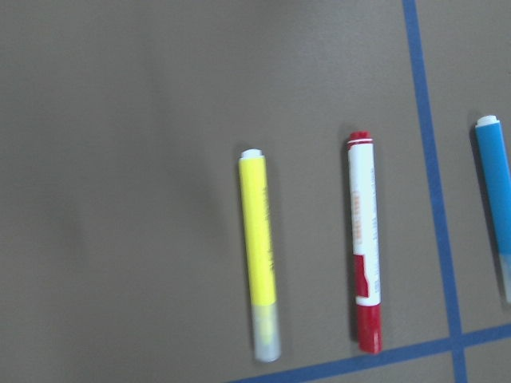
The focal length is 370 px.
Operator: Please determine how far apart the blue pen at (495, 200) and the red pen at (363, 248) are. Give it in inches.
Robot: 3.9
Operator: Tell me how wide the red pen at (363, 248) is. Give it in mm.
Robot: 16
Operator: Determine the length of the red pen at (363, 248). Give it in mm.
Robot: 142
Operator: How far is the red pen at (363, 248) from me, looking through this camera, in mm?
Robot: 233
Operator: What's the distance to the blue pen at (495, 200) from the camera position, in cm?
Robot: 24.7
